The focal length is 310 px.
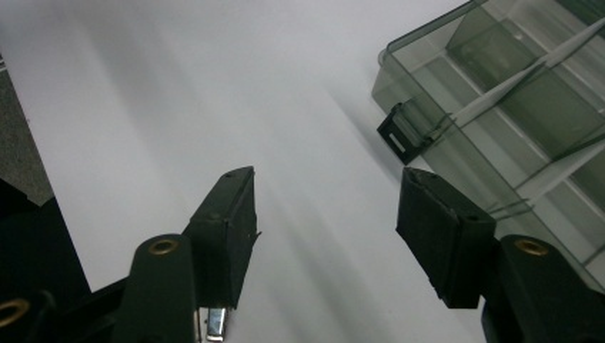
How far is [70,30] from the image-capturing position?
0.210m

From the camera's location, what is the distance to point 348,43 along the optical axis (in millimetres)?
209

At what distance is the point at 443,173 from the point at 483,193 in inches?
1.02

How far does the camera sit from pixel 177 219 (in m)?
0.166

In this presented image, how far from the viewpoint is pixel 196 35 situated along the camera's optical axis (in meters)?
0.210

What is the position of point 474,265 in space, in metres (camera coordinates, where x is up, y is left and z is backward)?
(-0.020, -0.036, -0.065)

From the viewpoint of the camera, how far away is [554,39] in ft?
0.661

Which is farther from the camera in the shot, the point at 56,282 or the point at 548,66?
the point at 56,282

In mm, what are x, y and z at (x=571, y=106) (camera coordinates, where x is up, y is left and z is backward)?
(33, -136, -156)

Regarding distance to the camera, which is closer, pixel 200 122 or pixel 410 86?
pixel 410 86

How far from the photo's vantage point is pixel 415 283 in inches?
6.17

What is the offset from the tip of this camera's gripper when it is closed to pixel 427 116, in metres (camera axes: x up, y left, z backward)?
(0.033, -0.052, -0.037)

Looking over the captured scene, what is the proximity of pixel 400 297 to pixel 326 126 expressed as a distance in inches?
4.01

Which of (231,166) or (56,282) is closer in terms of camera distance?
(231,166)

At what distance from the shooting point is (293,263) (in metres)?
0.159

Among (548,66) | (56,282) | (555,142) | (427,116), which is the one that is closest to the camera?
(427,116)

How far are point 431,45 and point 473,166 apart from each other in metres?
0.083

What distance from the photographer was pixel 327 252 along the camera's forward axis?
161mm

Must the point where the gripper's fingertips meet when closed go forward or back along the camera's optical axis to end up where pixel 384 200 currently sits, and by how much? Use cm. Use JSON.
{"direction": "forward", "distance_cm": 5.9}

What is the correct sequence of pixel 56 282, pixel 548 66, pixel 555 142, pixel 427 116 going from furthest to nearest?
pixel 56 282
pixel 548 66
pixel 555 142
pixel 427 116

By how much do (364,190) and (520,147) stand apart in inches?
3.89

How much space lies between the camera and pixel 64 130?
0.603ft

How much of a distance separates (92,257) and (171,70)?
119mm

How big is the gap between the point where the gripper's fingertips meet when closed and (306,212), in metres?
0.059

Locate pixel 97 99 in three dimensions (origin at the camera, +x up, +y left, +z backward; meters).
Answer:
(0.044, 0.127, -0.191)

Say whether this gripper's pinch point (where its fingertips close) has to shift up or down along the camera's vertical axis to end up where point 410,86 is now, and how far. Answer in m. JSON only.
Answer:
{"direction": "up", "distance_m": 0.048}

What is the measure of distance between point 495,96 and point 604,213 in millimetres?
90
